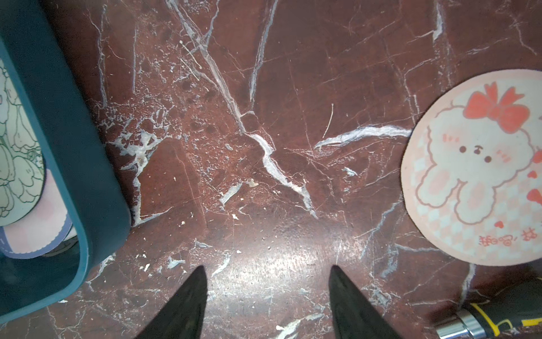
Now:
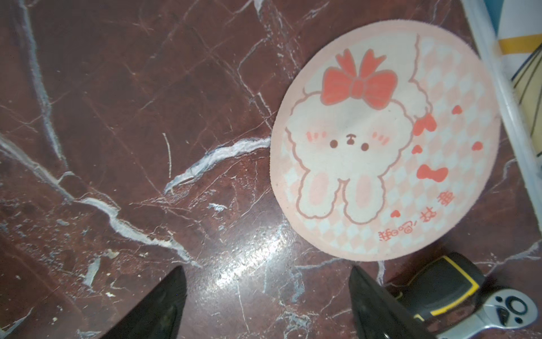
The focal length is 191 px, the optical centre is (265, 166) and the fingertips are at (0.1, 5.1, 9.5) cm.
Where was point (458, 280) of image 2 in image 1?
out of view
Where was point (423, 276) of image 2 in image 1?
[515, 289]
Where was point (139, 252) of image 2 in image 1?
[274, 189]
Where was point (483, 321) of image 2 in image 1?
out of view
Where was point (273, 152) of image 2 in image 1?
[412, 141]
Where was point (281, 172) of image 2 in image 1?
[412, 158]
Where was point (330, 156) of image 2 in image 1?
[456, 158]
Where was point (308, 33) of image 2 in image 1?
[466, 64]
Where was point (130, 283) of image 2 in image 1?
[254, 212]
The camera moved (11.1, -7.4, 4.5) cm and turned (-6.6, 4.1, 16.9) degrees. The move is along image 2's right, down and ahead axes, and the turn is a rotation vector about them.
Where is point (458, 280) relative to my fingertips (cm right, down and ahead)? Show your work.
Same point in image 1: out of view, so can't triangulate
Depth ≈ 15.3 cm
Right of the camera ≈ 15.5 cm
Down from the camera ≈ 8.5 cm
From the fingertips = (right, down, depth) − fingertips = (15.5, 8.5, 15.3) − (0.1, 5.1, 9.5) = (15.4, 3.4, 5.8) cm
Between the fingers? no
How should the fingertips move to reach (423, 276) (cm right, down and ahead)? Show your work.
Same point in image 1: (515, 289)
Lens distortion: small
Without the rotation = (515, 289) rotated by (6.6, -4.1, -16.9) degrees = (490, 187)
Disparity in y = 187 − 276 = -89 px
Pixels from centre = 187 − 166 = 21 px
Depth = (focal length × move down − pixels from centre × move ahead) / disparity = (191 × (-7.4) − 21 × 4.5) / (-89) = (-1413.4 − 94.5) / (-89) = -1507.9 / (-89) = 16.9 cm
Right of the camera ≈ 14.0 cm
Down from the camera ≈ 9.1 cm
From the fingertips = (right, down, depth) − fingertips = (14.0, 9.1, 16.9) − (0.1, 5.1, 9.5) = (13.9, 4.0, 7.4) cm
Between the fingers? no
